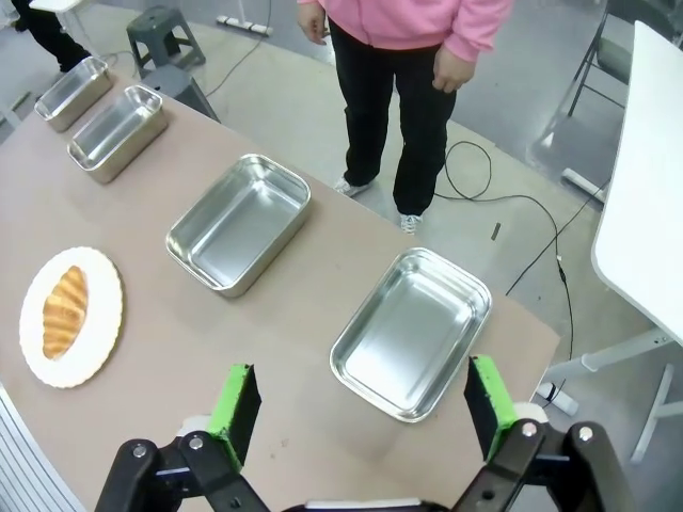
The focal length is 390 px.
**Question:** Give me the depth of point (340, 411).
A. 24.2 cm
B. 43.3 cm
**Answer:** B. 43.3 cm

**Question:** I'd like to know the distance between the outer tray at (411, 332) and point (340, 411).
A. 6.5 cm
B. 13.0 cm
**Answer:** B. 13.0 cm

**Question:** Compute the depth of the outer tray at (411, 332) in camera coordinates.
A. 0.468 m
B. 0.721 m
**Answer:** A. 0.468 m

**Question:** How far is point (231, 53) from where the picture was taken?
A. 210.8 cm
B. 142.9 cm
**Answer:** A. 210.8 cm

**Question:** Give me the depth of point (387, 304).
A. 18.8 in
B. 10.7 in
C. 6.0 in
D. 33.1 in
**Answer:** A. 18.8 in

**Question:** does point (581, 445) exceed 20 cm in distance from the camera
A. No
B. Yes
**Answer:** A. No

